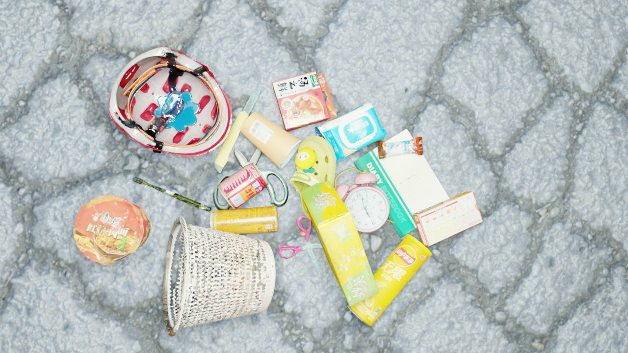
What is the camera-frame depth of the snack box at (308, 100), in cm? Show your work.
Edges: (278, 106), (330, 91)
True size across the view ≈ 12.3 cm
Size in pixels = √((330 − 278)² + (106 − 91)²) = 54 px
Focal length ≈ 450 px
Depth = focal length × true size / size in pixels = 450 × 12.3 / 54 = 102.5 cm
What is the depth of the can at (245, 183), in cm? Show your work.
Edges: (224, 198), (260, 172)
True size across the view ≈ 9.6 cm
Size in pixels = √((260 − 224)² + (198 − 172)²) = 44 px
Depth = focal length × true size / size in pixels = 450 × 9.6 / 44 = 98.2 cm
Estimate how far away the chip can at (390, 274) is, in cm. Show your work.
Edges: (421, 242), (357, 318)
True size across the view ≈ 22.1 cm
Size in pixels = √((421 − 357)² + (318 − 242)²) = 99 px
Depth = focal length × true size / size in pixels = 450 × 22.1 / 99 = 100.5 cm
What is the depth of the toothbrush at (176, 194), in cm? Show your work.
Edges: (132, 178), (211, 210)
True size across the view ≈ 19.0 cm
Size in pixels = √((211 − 132)² + (210 − 178)²) = 85 px
Depth = focal length × true size / size in pixels = 450 × 19.0 / 85 = 100.6 cm
